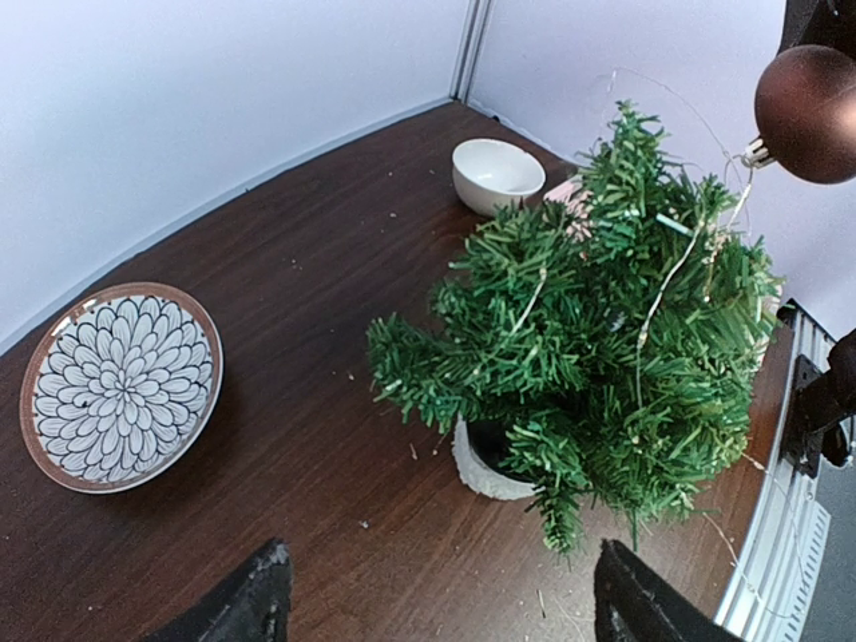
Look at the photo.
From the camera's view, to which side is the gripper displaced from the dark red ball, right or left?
left
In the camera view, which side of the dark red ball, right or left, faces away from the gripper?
right
